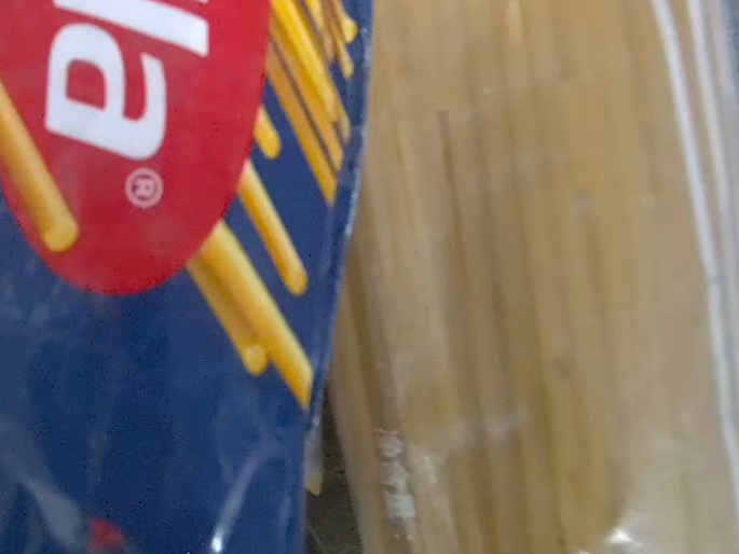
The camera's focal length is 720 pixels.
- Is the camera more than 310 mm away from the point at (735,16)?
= no
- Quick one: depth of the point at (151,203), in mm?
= 63
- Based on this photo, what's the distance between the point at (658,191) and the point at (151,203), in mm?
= 100
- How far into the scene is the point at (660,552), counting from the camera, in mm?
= 136
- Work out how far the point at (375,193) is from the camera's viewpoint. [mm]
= 137
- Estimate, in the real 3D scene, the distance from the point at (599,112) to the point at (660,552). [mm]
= 64
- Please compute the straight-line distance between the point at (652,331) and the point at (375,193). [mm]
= 46
